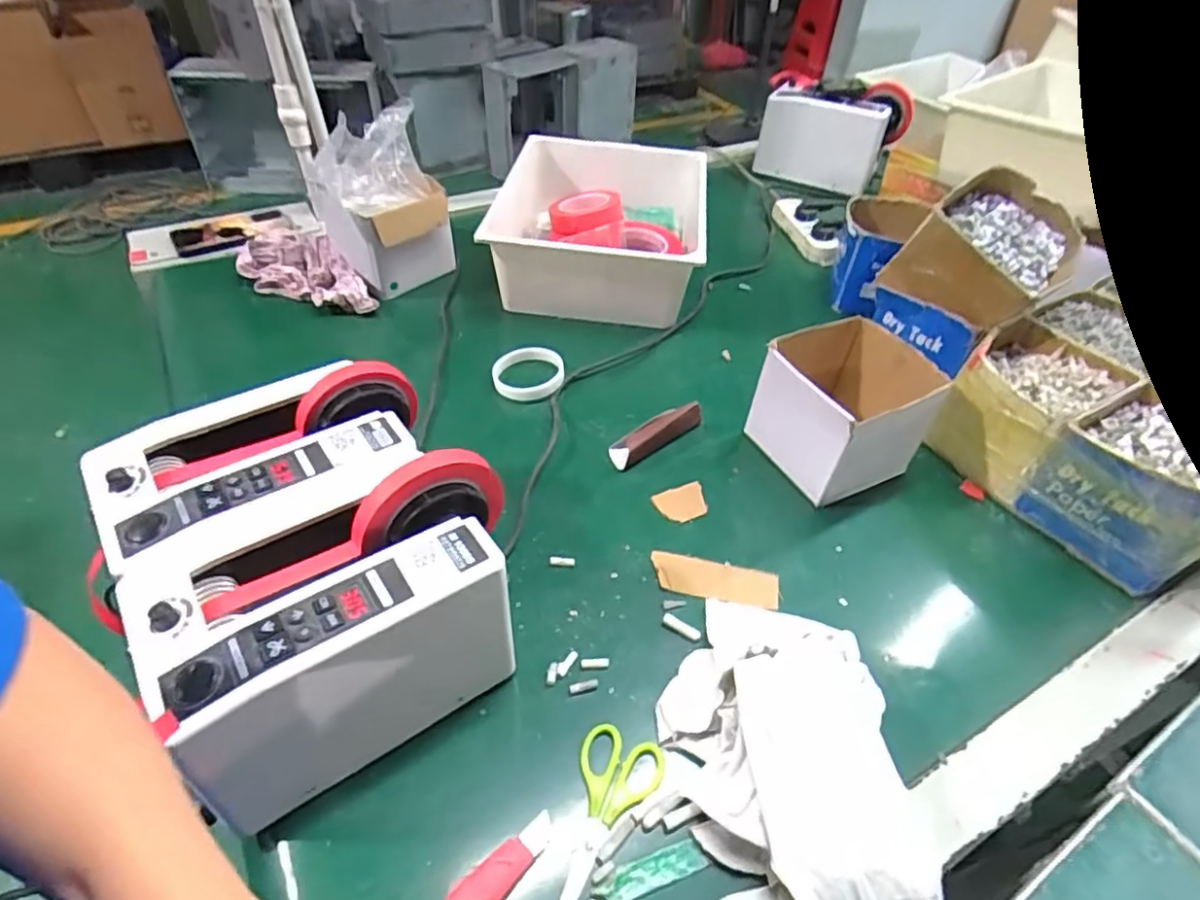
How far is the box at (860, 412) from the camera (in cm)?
68.8
